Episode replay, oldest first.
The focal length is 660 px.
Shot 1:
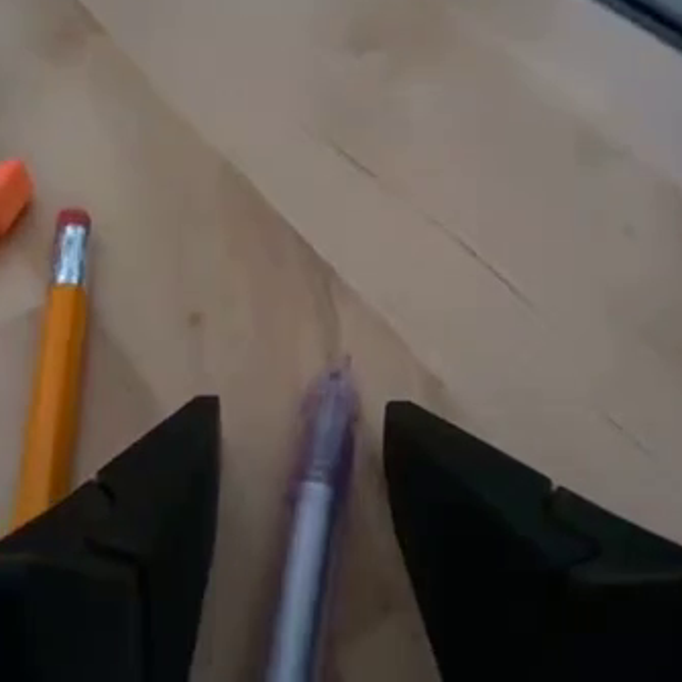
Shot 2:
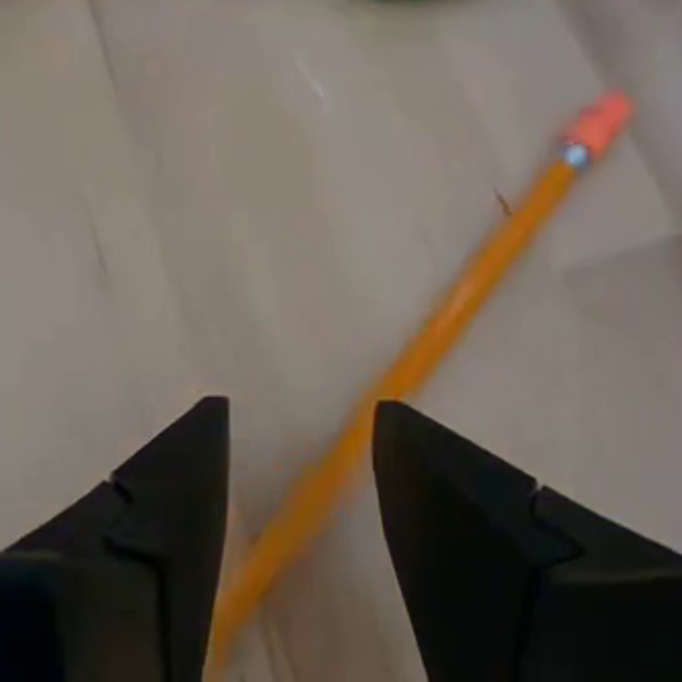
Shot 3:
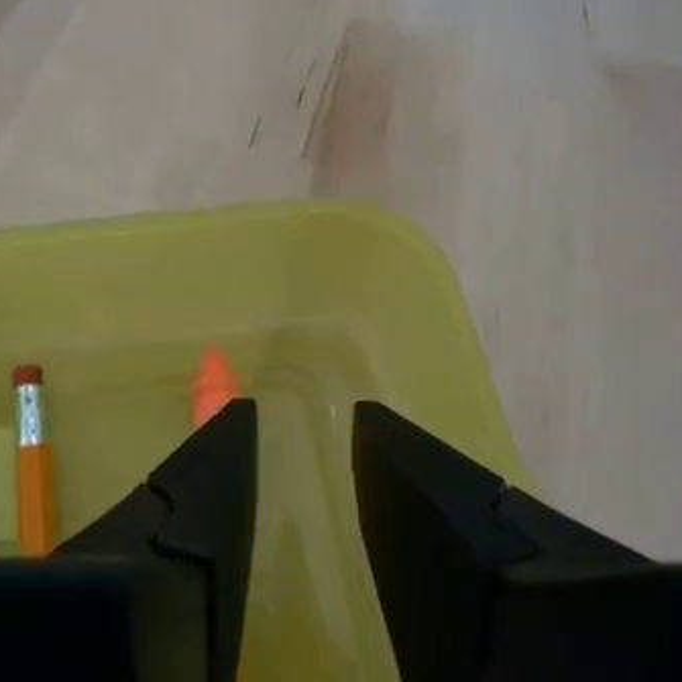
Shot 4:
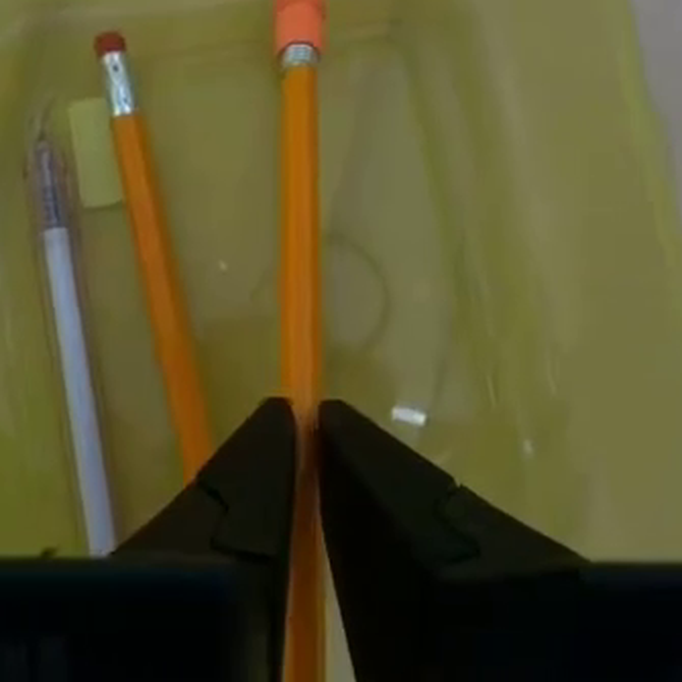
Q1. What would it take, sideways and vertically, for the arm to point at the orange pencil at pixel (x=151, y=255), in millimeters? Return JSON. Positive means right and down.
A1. {"right_mm": -31, "down_mm": -21}

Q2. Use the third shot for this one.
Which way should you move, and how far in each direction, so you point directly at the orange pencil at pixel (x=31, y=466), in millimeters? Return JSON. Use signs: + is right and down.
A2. {"right_mm": -57, "down_mm": 22}

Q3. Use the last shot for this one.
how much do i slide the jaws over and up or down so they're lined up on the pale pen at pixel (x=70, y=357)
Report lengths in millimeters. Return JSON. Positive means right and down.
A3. {"right_mm": -48, "down_mm": -2}

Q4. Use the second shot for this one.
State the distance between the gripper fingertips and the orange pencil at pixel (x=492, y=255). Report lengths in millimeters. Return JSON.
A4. {"answer_mm": 77}

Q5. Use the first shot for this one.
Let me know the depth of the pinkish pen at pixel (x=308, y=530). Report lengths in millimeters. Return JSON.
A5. {"answer_mm": 103}

